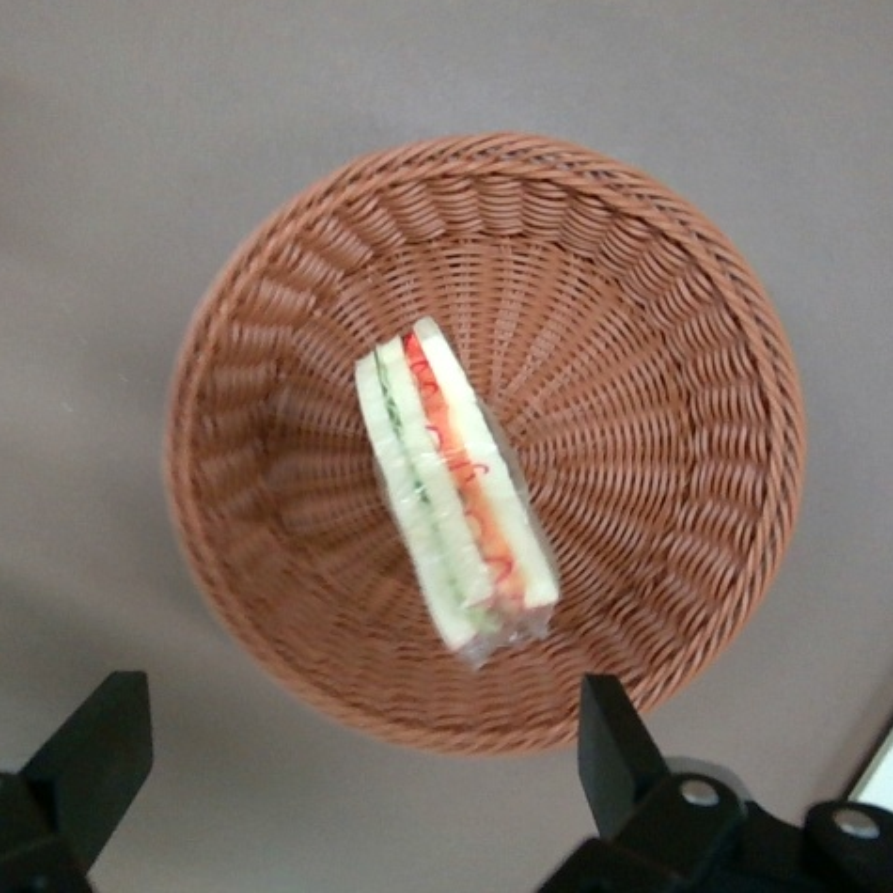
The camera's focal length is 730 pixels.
Q1. How wide does the basket measure? Answer in centimeters.
A1. 28.8

